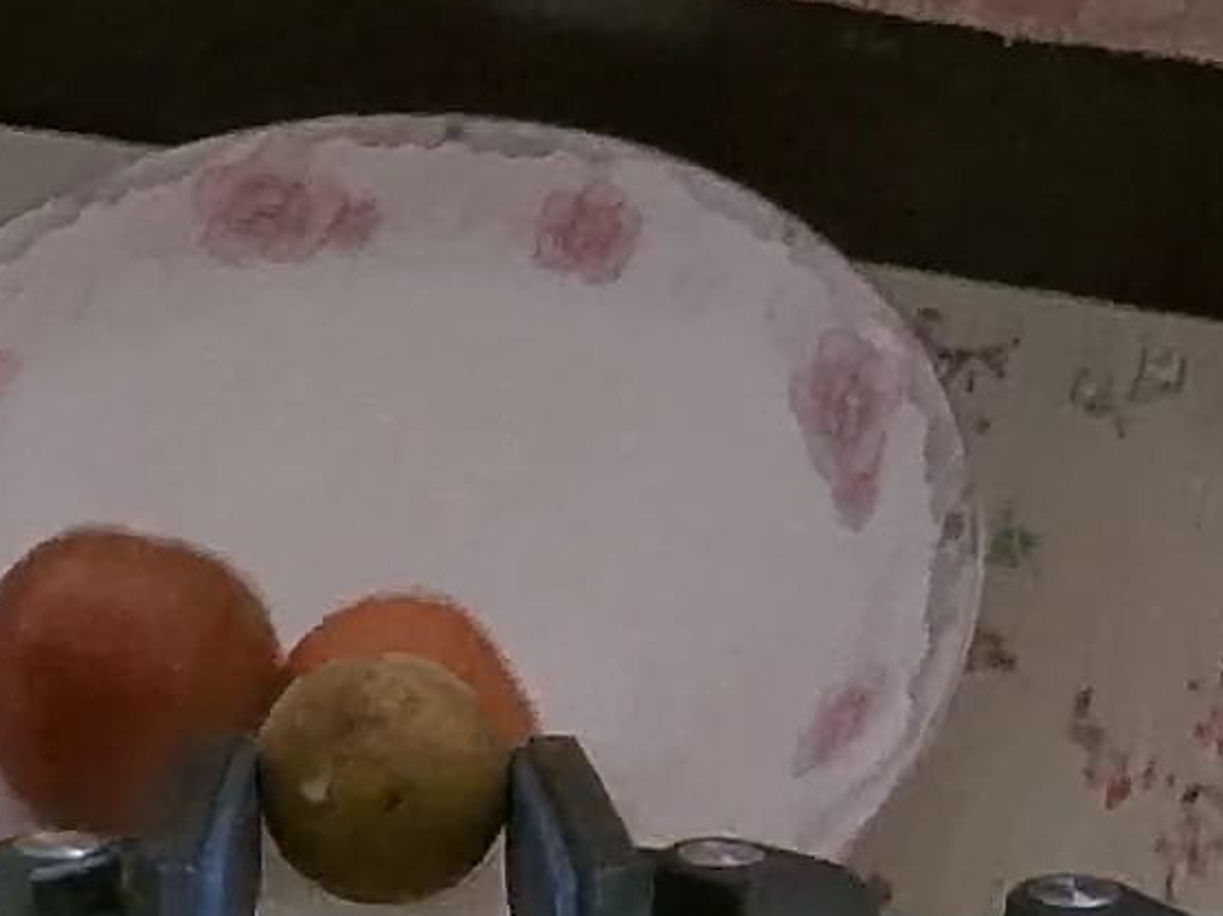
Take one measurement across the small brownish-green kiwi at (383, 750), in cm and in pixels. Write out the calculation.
Actual size ≈ 2.2 cm
Edges: (376, 658), (395, 903)
Size in the image = √((395 - 376)² + (903 - 658)²) = 246 px
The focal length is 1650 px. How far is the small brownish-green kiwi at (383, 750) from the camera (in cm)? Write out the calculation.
Distance from the camera = focal length × actual size / size in the image = 1650 × 2.2 / 246 = 14.8 cm
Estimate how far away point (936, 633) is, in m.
0.201
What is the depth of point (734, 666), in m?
0.229
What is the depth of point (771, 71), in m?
0.287
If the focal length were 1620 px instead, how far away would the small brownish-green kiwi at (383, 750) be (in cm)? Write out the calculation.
Distance from the camera = focal length × actual size / size in the image = 1620 × 2.2 / 246 = 14.5 cm
